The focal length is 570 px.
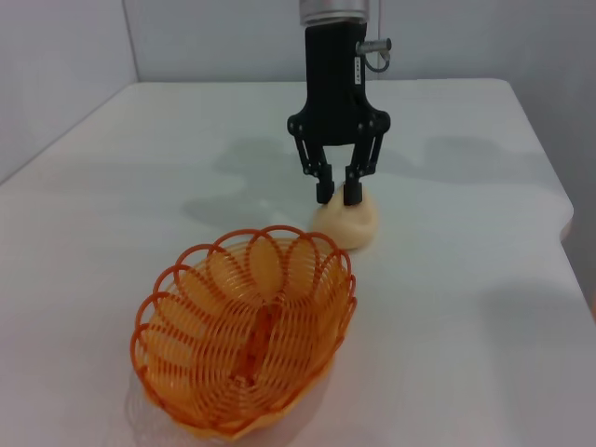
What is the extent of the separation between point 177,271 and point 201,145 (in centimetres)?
28.3

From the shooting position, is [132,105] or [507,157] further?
[132,105]

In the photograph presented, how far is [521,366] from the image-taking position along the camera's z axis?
398mm

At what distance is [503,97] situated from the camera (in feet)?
2.666

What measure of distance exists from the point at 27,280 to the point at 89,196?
0.146 m

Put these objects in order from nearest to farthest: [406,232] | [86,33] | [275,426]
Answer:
1. [275,426]
2. [406,232]
3. [86,33]

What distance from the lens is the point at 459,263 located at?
49.4 cm

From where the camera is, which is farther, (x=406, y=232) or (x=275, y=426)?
(x=406, y=232)

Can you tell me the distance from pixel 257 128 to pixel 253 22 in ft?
0.694

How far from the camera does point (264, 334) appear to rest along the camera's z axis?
1.382 ft

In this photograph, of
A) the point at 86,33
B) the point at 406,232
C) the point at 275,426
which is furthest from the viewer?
the point at 86,33

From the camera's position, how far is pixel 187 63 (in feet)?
3.018

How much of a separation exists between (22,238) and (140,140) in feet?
0.770

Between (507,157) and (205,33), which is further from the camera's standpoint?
(205,33)

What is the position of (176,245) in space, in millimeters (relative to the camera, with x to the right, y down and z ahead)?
(-109, 18, 536)

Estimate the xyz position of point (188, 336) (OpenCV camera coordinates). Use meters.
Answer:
(-0.076, 0.082, 0.418)

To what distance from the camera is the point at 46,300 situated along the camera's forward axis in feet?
1.577

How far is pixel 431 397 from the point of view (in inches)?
14.97

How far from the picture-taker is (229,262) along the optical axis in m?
0.473

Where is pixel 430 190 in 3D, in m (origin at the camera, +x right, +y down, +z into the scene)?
(0.147, -0.038, 0.600)

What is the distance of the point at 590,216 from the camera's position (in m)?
0.878

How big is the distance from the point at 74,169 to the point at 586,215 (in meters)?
0.742

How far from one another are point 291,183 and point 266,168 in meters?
0.051
